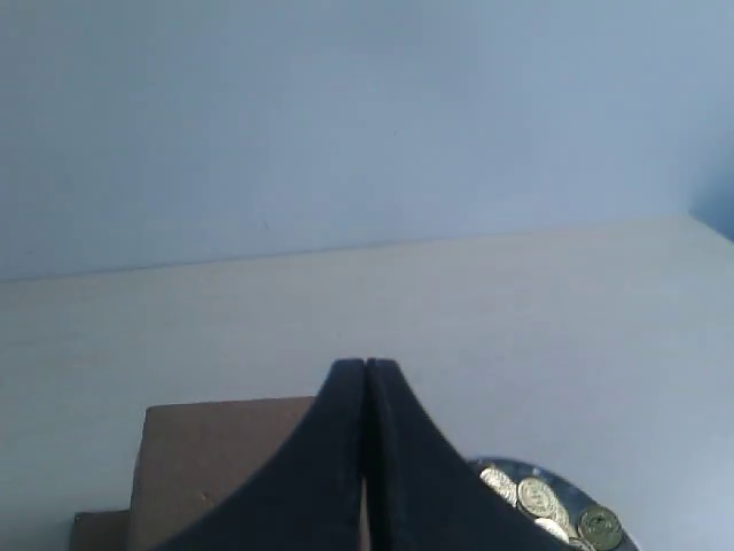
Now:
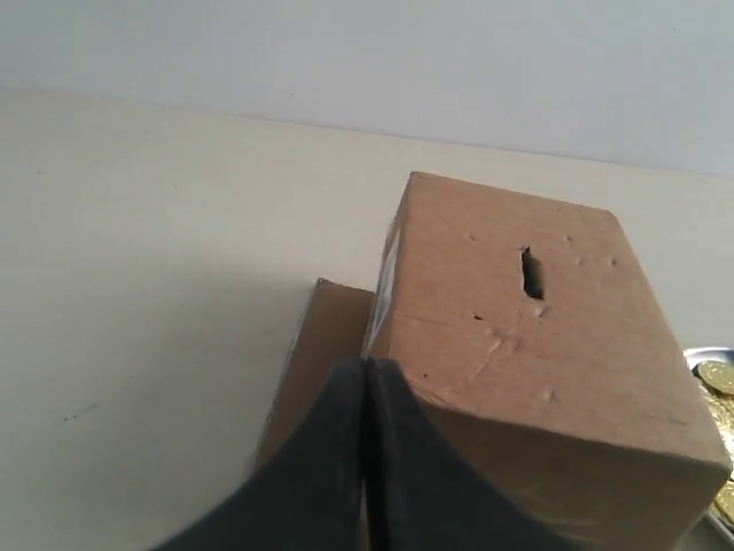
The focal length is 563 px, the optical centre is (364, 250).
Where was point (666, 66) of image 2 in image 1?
[394, 168]
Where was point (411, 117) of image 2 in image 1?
[168, 249]
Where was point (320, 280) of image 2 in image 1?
[77, 517]
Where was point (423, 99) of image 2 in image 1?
[177, 231]
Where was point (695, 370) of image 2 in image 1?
hidden
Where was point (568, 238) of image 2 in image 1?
hidden
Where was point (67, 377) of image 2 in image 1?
out of view
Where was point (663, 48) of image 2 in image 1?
[387, 155]
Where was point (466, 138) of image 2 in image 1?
[230, 255]
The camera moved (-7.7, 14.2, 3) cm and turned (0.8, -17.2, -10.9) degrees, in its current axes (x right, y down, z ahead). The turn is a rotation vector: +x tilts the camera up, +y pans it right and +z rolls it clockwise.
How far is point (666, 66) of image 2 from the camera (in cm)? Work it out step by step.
Match in image 1: (394, 168)
Lens distortion: small
Corrected for the turn = (394, 168) rotated by (-0.8, 17.2, 10.9) degrees = (586, 195)
Disparity in y = 195 - 66 = 129 px
Pixels from centre = 195 - 250 = -55 px
Depth = (focal length * move down - pixels from centre * move ahead) / disparity = (563 * 14.2 - (-55) * 3) / 129 = (7994.6 - (-165)) / 129 = 8159.6 / 129 = 63.3 cm
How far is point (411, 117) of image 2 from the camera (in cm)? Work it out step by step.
Match in image 1: (168, 249)
Lens distortion: small
Corrected for the turn = (168, 249) rotated by (-0.8, 17.2, 10.9) degrees = (346, 237)
Disparity in y = 237 - 117 = 120 px
Pixels from centre = 237 - 250 = -13 px
Depth = (focal length * move down - pixels from centre * move ahead) / disparity = (563 * 14.2 - (-13) * 3) / 120 = (7994.6 - (-39)) / 120 = 8033.6 / 120 = 66.9 cm
